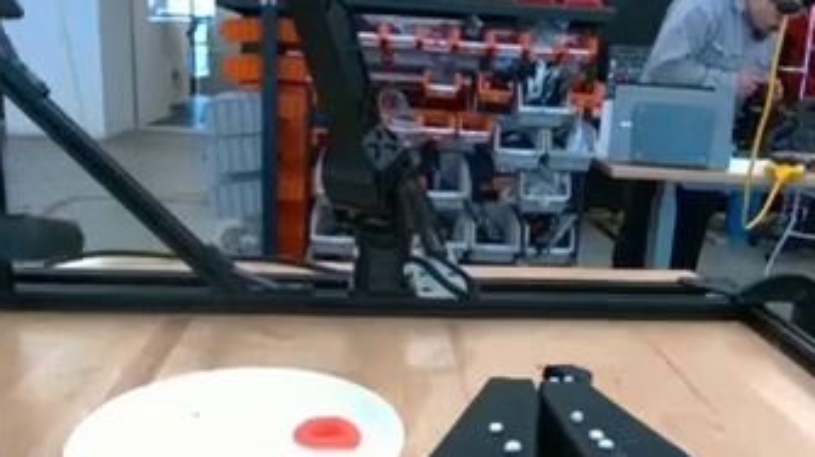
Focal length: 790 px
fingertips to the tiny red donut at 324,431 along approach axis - 31.0 cm
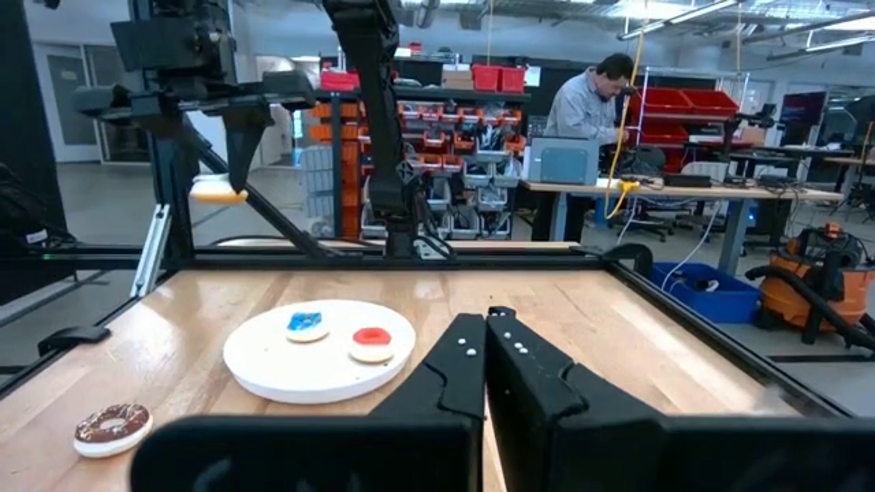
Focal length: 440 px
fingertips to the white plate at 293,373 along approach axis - 25.6 cm
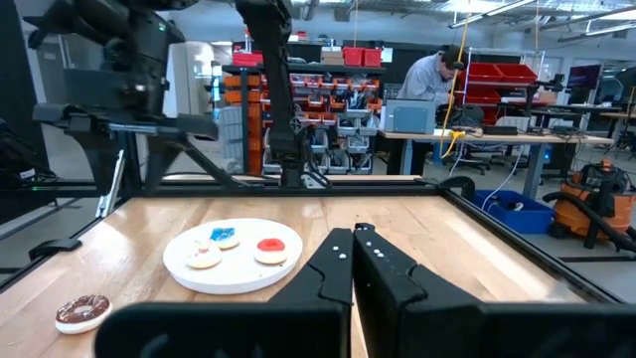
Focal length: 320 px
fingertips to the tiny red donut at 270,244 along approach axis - 31.0 cm
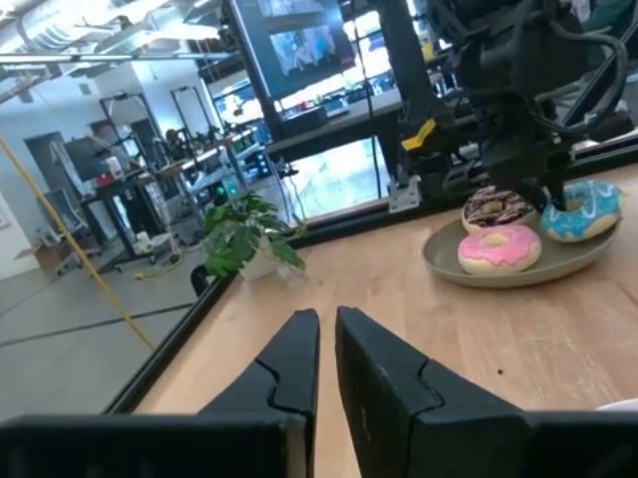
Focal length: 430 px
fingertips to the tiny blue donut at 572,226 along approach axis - 31.8 cm
